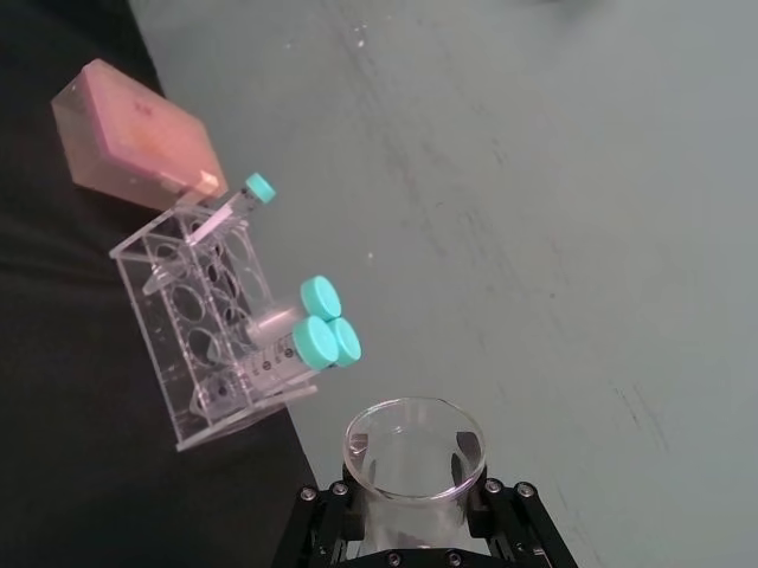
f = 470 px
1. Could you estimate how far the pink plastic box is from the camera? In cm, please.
33.5
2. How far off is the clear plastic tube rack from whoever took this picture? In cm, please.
34.3
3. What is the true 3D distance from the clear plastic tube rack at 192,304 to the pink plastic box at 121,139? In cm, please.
13.0
